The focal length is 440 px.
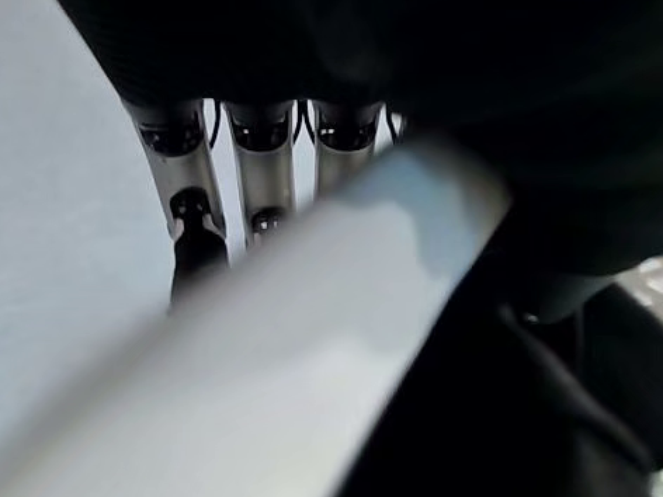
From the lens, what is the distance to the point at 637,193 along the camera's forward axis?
0.225ft

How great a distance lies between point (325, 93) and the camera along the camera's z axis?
0.266 ft

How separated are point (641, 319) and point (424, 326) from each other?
0.107 metres

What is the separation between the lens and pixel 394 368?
0.229 feet

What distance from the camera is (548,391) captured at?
97 millimetres

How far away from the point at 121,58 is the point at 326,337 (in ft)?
0.204

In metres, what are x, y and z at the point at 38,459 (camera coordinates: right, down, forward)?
(-0.041, 0.030, 0.059)

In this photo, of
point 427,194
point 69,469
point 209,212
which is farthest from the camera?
point 209,212

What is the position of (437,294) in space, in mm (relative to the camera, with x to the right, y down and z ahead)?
(18, 8, 76)

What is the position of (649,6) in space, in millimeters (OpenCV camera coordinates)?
(34, -26, 50)

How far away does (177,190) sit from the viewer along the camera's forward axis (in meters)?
0.142

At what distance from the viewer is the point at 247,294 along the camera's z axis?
66 mm

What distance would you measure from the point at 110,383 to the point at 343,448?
0.036 m

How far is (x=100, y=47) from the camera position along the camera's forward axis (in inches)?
3.06

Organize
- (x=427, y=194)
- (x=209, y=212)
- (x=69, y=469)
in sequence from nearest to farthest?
1. (x=69, y=469)
2. (x=427, y=194)
3. (x=209, y=212)

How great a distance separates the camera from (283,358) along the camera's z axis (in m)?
0.061

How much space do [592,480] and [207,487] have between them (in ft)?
0.218

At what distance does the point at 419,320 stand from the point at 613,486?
0.148 feet

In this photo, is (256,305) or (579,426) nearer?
(256,305)

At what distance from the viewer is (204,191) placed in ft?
0.467
